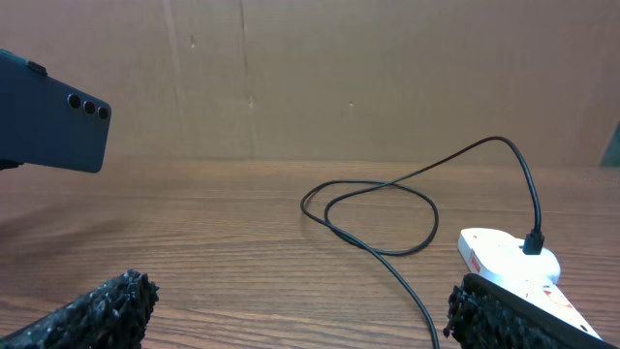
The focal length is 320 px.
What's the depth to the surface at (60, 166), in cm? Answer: 27.9 cm.
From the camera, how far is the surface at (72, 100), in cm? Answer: 28.3 cm.
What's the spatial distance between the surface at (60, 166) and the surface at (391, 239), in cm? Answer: 36.2 cm.
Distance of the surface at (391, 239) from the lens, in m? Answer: 0.400 m.
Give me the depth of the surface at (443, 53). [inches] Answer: 20.8 in.
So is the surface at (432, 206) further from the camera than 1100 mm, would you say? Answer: No.
